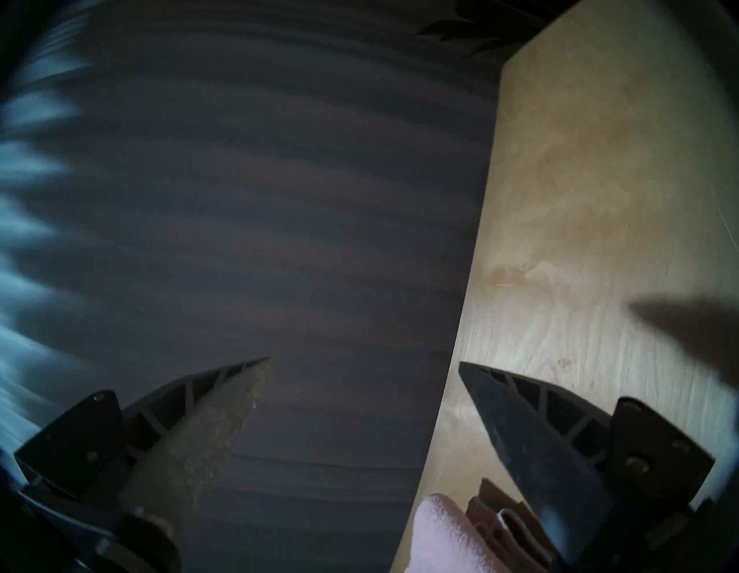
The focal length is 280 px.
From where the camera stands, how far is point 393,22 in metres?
0.818

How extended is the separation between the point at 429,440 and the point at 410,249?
71.3 cm

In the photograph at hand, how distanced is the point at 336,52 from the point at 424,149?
0.424 meters

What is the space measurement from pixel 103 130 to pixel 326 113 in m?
0.747

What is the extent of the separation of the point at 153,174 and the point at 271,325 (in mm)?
594

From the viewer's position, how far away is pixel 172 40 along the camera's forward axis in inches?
28.09

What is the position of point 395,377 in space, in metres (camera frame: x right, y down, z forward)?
(0.104, 0.324, 0.966)

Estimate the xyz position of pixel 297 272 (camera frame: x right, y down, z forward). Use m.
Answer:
(-0.213, -0.037, 0.871)

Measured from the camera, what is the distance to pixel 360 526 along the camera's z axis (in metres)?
0.991

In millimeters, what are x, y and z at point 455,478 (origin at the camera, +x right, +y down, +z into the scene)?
(121, 260, 347)

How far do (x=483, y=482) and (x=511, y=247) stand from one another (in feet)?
0.918

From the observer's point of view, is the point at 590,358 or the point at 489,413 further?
the point at 590,358

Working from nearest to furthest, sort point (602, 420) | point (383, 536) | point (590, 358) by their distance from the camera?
point (602, 420), point (590, 358), point (383, 536)

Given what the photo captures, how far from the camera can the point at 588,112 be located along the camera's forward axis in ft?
0.750

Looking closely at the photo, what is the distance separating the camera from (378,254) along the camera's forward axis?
905 millimetres

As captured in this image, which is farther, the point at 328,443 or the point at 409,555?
the point at 328,443

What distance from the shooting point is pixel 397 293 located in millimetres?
932

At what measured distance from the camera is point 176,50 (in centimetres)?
72.2

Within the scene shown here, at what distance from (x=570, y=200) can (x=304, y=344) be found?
0.812 metres

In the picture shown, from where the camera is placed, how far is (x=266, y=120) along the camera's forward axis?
0.800 meters

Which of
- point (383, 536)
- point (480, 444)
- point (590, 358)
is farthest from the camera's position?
point (383, 536)

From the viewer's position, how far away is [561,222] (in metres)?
0.259

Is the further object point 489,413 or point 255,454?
point 255,454
